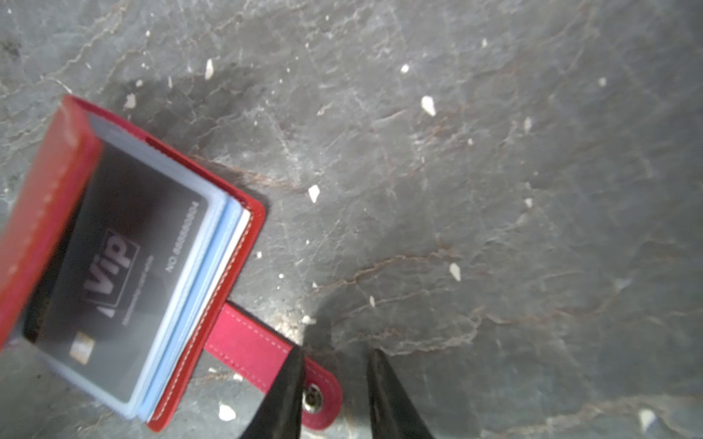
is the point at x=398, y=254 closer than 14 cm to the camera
yep

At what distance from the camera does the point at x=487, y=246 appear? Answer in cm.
about 9 cm

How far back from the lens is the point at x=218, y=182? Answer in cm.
about 10 cm

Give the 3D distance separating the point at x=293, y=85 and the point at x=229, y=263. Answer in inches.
about 3 in

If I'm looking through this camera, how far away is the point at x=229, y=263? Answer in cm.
about 10 cm

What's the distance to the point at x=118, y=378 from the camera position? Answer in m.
about 0.10 m

